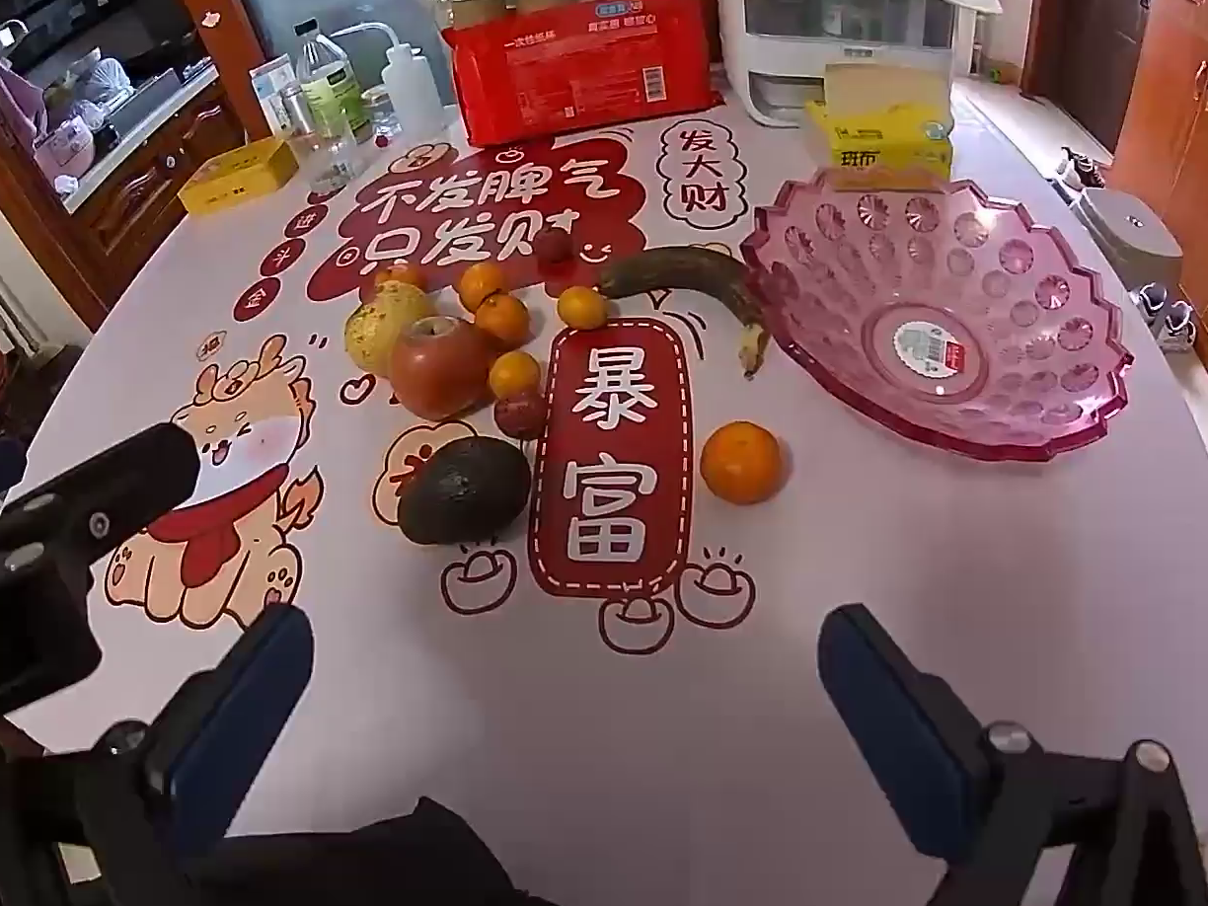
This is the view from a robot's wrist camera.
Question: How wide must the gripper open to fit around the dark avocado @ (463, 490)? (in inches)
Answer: 2.9 in

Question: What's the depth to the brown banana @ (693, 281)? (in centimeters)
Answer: 42.9 cm

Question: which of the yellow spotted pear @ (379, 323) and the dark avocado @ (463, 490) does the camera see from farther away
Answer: the yellow spotted pear

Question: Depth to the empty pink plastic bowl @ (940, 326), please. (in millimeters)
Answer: 375 mm

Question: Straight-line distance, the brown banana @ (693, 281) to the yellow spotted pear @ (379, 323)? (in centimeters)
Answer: 22.8 cm

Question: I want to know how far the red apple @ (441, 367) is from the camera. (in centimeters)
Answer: 37.4 cm

